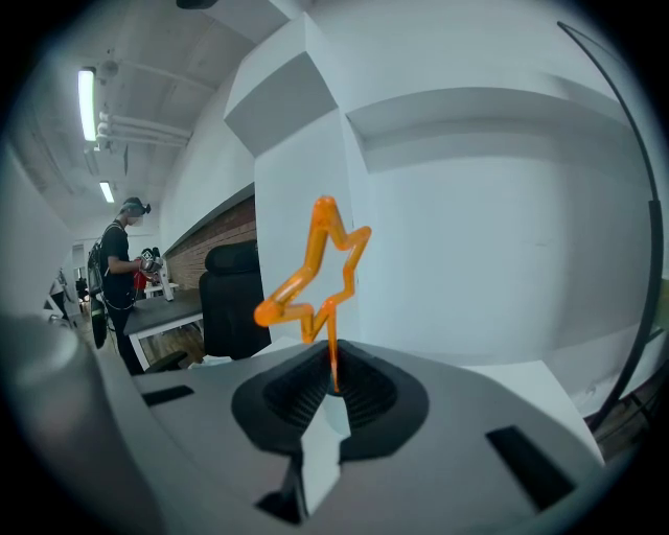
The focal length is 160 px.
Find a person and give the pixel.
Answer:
(116,275)

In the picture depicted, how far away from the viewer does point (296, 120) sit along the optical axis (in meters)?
0.391

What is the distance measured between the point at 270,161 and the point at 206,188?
84.2 centimetres

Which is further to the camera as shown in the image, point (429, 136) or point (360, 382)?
point (429, 136)

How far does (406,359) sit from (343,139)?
48.1cm

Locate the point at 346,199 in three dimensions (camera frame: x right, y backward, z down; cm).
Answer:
(2.8, -37.5, -16.6)

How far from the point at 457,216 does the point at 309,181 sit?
0.450 meters

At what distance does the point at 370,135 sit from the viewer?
468 mm

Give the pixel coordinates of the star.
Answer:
(313, 275)

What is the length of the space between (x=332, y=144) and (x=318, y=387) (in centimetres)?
50.1

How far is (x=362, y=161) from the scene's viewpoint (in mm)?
461

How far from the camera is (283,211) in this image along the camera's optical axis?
1.584 ft

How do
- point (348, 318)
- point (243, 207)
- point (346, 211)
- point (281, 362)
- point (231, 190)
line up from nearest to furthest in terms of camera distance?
point (281, 362), point (346, 211), point (348, 318), point (231, 190), point (243, 207)

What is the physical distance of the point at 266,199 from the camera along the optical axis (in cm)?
52.1

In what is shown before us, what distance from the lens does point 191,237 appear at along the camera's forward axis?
1.487 m

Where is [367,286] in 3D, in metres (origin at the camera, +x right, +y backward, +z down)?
(0.091, -0.440, 0.060)

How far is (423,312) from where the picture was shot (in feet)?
1.557

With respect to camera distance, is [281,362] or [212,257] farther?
[212,257]

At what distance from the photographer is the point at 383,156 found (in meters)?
0.471
